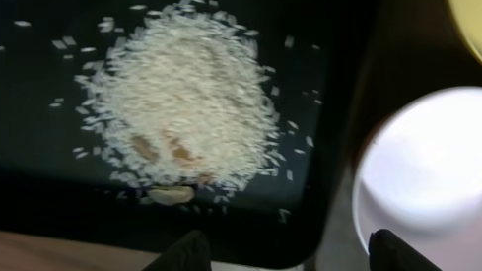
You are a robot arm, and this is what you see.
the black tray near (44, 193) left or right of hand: Left.
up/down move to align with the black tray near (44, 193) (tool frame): 5.5 centimeters down.
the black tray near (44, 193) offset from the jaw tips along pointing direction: 9.8 centimeters.
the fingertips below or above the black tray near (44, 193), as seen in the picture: Below.
